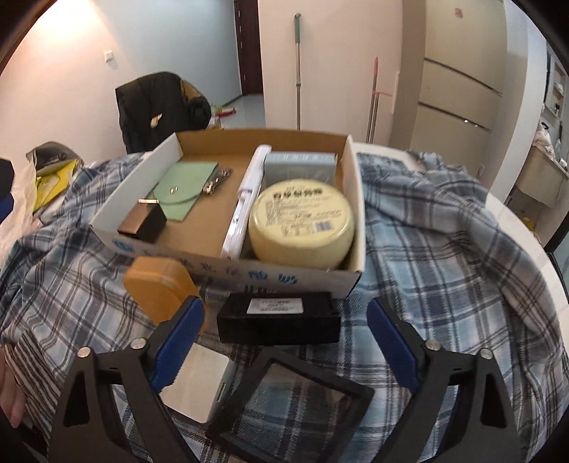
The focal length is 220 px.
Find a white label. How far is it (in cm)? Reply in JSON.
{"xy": [258, 306], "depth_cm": 12.1}
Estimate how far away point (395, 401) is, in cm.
9.4
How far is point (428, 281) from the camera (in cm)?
15.3
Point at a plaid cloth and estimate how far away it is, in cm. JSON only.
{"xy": [441, 259], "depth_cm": 16.6}
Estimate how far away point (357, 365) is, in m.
0.114
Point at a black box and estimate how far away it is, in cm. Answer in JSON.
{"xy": [309, 317], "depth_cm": 10.9}
